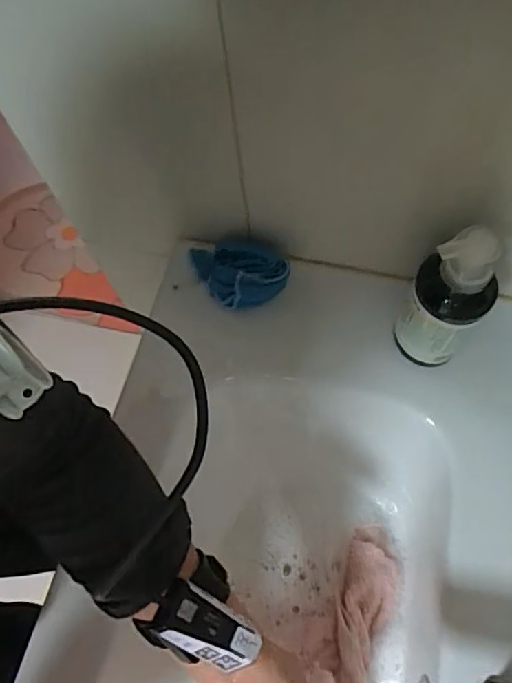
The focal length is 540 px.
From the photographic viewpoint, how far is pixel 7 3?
15.70 inches

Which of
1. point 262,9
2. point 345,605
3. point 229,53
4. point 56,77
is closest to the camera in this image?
point 262,9

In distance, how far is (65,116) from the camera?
0.496m

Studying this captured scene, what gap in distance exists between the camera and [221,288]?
58.8 cm

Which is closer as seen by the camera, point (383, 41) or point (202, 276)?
point (383, 41)

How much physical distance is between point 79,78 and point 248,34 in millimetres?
161

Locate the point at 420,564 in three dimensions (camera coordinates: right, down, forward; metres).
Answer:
(0.182, 0.243, 0.575)

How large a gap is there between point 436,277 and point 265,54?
22.4 centimetres

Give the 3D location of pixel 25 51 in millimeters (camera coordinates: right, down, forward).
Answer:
(-178, -230, 440)

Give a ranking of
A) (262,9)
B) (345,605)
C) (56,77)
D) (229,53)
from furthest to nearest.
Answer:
(345,605)
(56,77)
(229,53)
(262,9)

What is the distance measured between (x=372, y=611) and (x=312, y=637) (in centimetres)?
6.7

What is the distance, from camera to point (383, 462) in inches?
23.27

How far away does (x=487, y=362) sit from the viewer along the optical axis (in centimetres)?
53.0

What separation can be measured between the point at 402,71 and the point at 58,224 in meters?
1.210

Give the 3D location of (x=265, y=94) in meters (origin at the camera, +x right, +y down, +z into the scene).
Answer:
(0.010, -0.205, 0.440)

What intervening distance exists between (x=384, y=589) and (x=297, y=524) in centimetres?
11.3

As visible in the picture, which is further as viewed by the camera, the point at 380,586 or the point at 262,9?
the point at 380,586

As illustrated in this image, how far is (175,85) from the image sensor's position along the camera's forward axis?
0.445 m

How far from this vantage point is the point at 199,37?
38.8 centimetres

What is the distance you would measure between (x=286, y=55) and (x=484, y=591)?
49.1 cm

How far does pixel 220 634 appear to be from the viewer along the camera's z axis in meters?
0.349

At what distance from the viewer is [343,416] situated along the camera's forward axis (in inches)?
23.10
